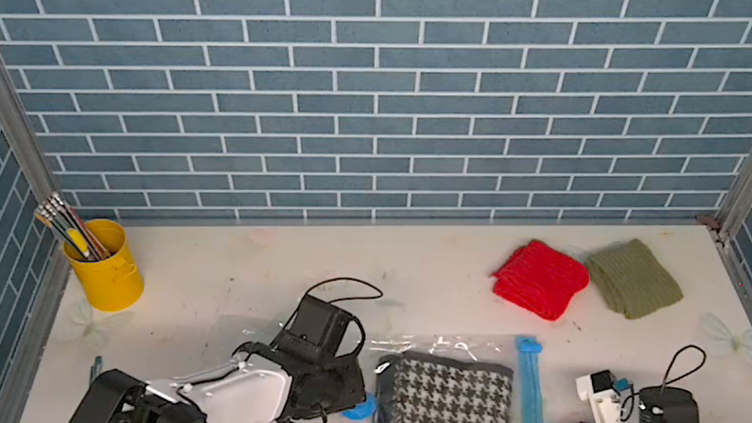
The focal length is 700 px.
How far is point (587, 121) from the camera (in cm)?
110.7
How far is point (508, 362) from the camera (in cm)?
102.1
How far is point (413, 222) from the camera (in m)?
1.272
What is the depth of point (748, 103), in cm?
108.6
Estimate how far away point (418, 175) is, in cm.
118.7
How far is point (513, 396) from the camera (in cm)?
97.9
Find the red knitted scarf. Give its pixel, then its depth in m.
(541, 279), 1.101 m
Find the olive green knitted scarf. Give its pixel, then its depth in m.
(629, 275), 1.101 m
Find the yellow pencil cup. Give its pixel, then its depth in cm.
(113, 283), 105.5 cm
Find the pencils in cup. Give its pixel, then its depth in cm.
(58, 213), 101.8 cm
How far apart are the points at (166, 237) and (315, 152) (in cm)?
30.4
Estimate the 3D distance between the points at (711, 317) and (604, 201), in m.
0.269
